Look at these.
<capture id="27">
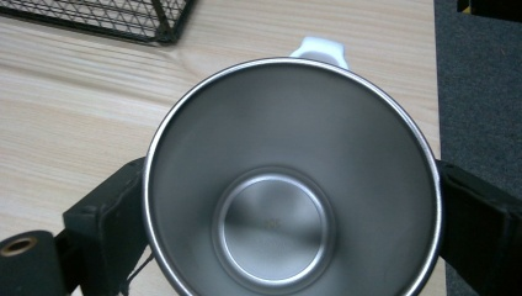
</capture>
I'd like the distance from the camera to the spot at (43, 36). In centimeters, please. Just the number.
23.8
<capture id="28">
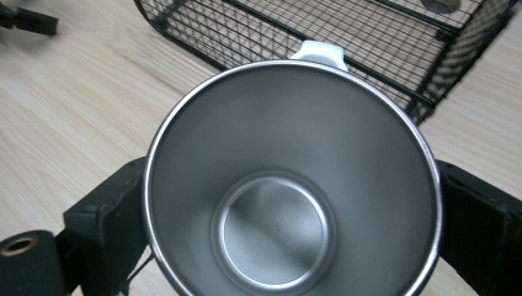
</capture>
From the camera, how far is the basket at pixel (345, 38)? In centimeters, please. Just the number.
32.1
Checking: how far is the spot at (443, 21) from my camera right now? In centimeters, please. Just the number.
32.7
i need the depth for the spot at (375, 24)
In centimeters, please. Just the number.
32.8
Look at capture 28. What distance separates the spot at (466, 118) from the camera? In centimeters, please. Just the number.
27.1
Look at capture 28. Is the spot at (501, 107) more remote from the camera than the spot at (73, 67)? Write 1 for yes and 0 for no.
0
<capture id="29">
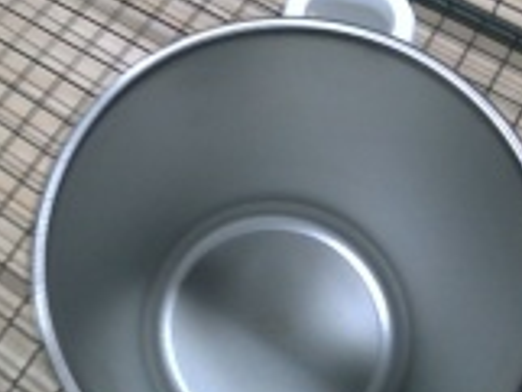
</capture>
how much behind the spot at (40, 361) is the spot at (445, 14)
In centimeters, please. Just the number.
4.2
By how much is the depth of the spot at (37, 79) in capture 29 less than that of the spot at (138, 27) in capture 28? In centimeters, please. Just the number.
9.1
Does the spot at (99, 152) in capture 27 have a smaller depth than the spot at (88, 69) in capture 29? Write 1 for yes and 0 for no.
1
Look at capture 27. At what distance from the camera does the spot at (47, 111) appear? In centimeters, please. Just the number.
20.9
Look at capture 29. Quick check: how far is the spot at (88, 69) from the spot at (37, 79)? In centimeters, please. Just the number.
2.0
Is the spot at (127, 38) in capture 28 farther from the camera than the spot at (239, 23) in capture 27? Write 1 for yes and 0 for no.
1
